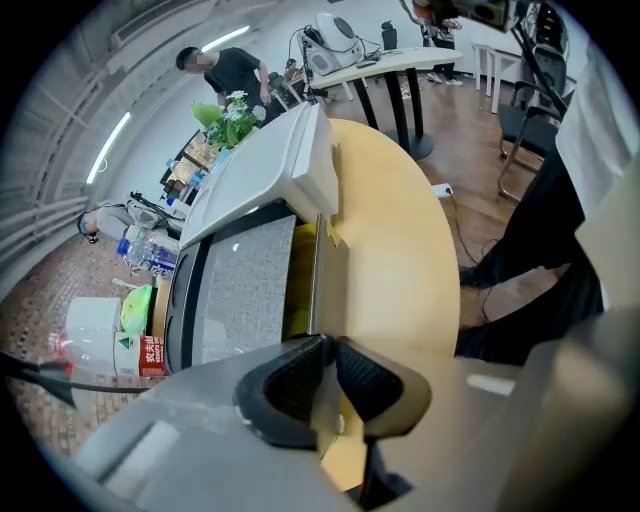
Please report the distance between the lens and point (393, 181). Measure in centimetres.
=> 13.9 centimetres
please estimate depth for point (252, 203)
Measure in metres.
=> 0.112 metres
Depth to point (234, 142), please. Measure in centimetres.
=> 28.1 centimetres
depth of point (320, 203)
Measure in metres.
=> 0.128 metres
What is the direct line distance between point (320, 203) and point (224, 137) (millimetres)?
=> 354 millimetres
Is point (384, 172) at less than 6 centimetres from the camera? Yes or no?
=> no
